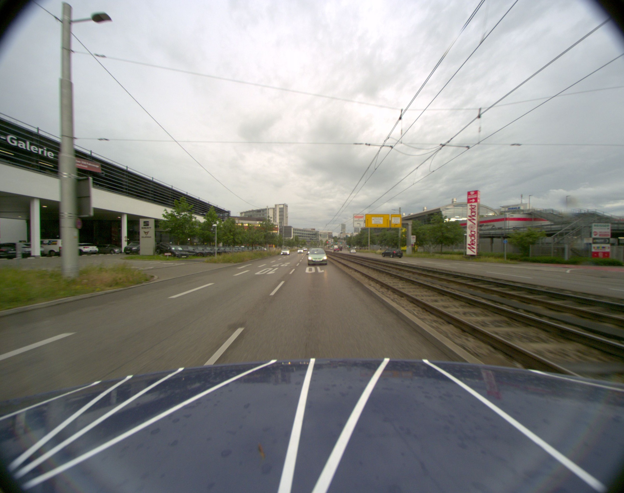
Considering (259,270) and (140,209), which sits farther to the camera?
(140,209)

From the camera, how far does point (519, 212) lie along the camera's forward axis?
5883cm

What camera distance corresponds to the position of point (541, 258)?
89.8 ft

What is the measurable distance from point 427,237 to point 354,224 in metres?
13.7

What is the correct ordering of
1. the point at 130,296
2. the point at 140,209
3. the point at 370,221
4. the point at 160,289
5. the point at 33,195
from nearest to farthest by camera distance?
1. the point at 130,296
2. the point at 160,289
3. the point at 33,195
4. the point at 140,209
5. the point at 370,221

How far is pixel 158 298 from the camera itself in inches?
318

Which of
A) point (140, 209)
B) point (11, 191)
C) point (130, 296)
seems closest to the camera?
point (130, 296)

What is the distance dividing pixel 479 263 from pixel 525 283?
1711cm

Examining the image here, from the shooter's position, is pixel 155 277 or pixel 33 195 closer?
pixel 155 277

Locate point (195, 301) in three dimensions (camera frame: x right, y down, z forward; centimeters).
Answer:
(-399, 177, 743)

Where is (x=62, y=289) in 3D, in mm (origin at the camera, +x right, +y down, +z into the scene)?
(-9030, 1481, 7904)

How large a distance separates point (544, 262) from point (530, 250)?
4.24m

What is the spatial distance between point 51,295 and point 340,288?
988 centimetres

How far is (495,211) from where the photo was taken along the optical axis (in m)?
60.8

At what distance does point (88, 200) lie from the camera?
902 centimetres

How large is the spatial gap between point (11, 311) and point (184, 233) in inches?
1149

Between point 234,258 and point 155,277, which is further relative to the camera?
point 234,258

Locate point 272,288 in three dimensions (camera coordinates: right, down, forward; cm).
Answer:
(-170, 166, 911)

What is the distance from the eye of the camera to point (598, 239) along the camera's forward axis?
2518 cm

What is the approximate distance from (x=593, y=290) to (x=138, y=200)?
47176mm

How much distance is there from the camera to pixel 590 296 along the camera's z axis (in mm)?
6637

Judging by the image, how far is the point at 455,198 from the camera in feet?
259

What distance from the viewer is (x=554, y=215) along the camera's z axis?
177 ft
